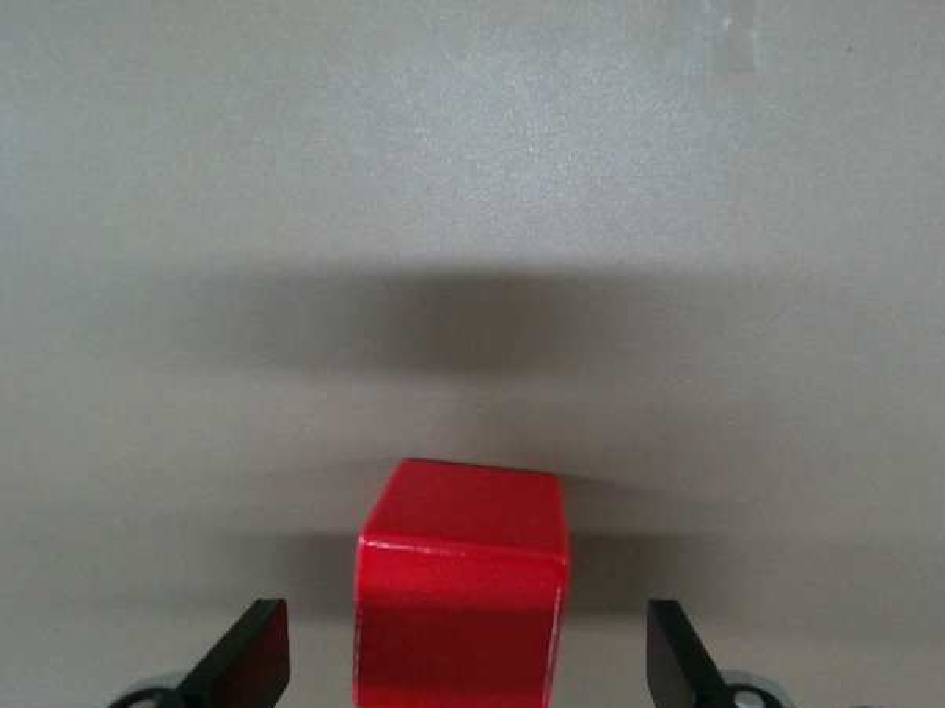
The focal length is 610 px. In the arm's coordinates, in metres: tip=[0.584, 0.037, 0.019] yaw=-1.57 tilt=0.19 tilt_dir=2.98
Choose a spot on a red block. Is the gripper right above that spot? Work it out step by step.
Red block: at (462, 556)
Going straight down, the gripper lands at: (469, 613)
Gap right in the picture ≈ 0.001 m
Gap up in the picture ≈ 0.027 m
Picture right, in the arm's axes = (cos(yaw), sin(yaw)) = (cos(-1.57), sin(-1.57)) = (0.001, -1.000)
Picture up, in the arm's axes = (-sin(yaw), cos(yaw)) = (1.000, 0.001)
Move = gap right × picture right + gap up × picture up = 0.001 × (0.001, -1.000) + 0.027 × (1.000, 0.001) = (0.027, -0.001) m
New position = tip + move = (0.584, 0.037) + (0.027, -0.001) = (0.611, 0.036) m
Distance to move = √(0.027² + (-0.001)²) = 0.027 m
Lined up (within 0.02 m)? 0.027 ≥ 0.02, so no
